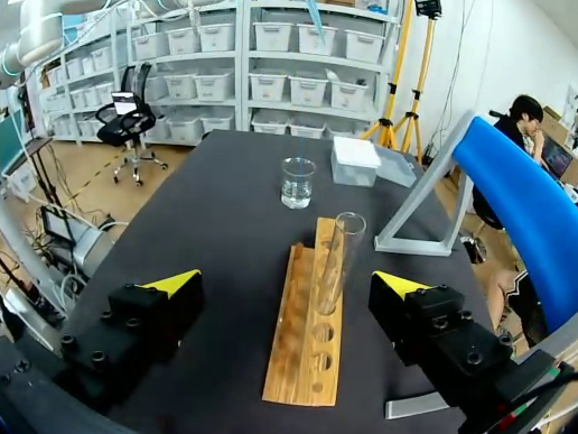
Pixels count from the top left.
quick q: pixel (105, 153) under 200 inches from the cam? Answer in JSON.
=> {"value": true}
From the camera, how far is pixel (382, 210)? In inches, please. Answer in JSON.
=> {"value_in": 19}
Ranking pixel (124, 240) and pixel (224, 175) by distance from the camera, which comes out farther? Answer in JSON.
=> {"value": "pixel (224, 175)"}
